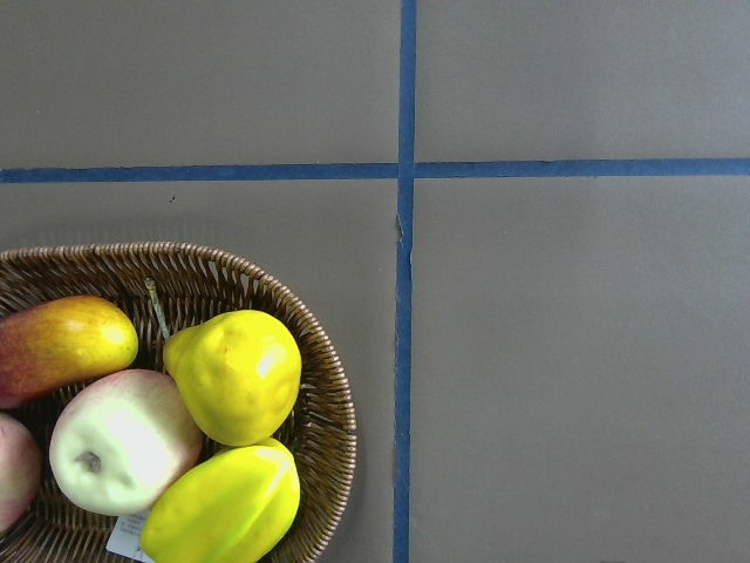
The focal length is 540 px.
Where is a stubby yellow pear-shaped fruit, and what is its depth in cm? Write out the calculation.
Pixel: (236, 364)
Edges: (212, 318), (270, 434)
Size in pixels = sqrt((270 - 212)^2 + (434 - 318)^2) = 130 px
Real size: about 7.2 cm
Distance = focal length * real size / size in pixels = 540 * 7.2 / 130 = 29.9 cm
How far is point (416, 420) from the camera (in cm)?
35.4
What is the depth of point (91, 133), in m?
0.375
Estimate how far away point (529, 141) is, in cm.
34.1
